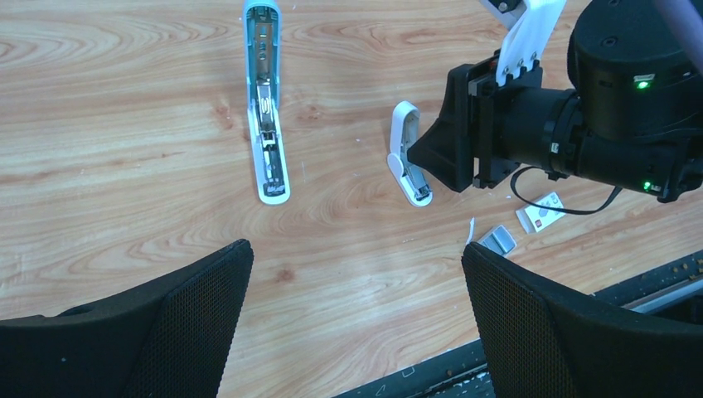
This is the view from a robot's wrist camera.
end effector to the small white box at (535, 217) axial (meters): 0.17
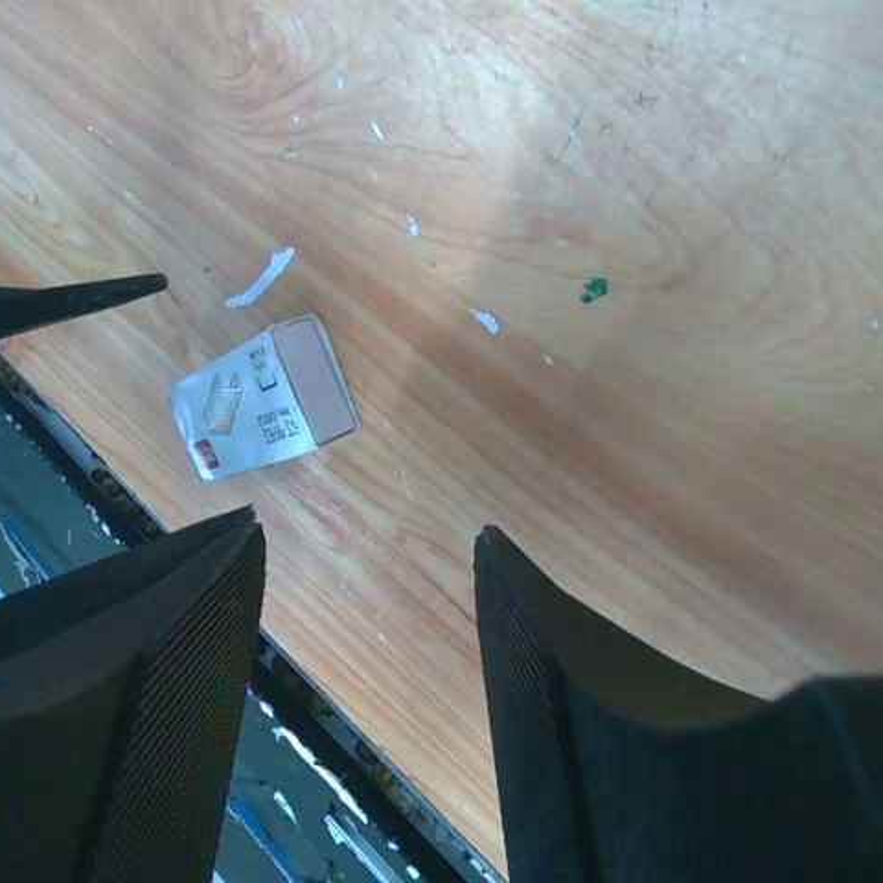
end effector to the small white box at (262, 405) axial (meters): 0.05
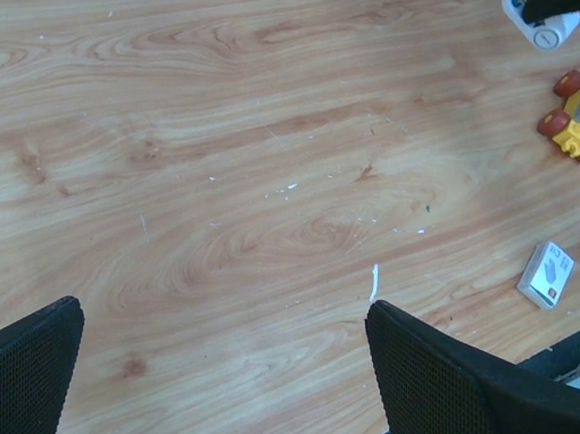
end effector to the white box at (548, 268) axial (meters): 0.19
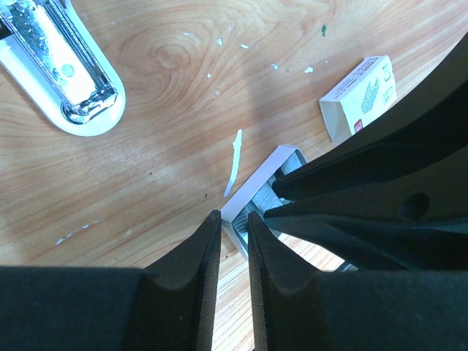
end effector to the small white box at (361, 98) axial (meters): 0.07
